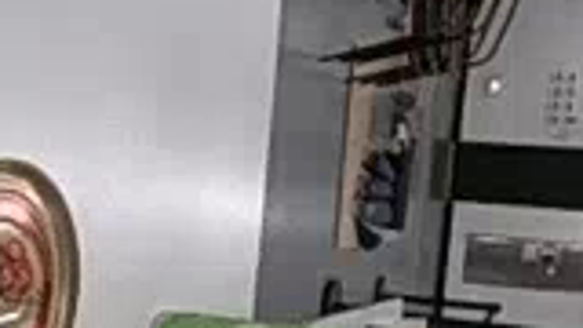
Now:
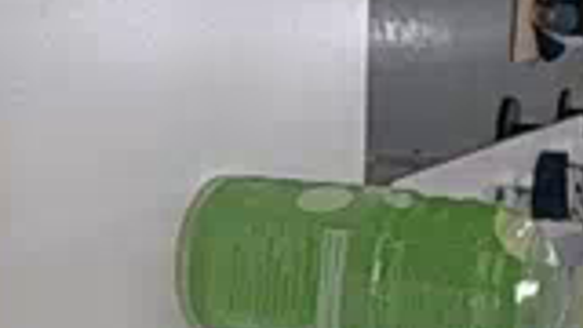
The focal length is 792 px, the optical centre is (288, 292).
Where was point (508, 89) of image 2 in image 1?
[332, 271]
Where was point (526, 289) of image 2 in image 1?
out of view
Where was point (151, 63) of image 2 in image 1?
[134, 224]
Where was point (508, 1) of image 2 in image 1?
[333, 195]
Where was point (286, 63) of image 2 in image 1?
[210, 233]
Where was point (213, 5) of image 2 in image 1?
[172, 188]
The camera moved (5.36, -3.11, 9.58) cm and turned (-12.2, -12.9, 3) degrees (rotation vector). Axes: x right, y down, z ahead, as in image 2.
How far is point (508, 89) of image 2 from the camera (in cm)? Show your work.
Same point in image 1: (332, 271)
Lens distortion: small
With the camera's turn undone = (332, 271) rotated by (12.2, 12.9, -3) degrees = (515, 86)
Shift in x = 515 - 508 = 7 px, too small to triangulate
Depth by eye: about 454.7 cm
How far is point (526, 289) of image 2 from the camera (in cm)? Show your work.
Same point in image 1: out of view, so can't triangulate
Depth by eye: about 24.1 cm
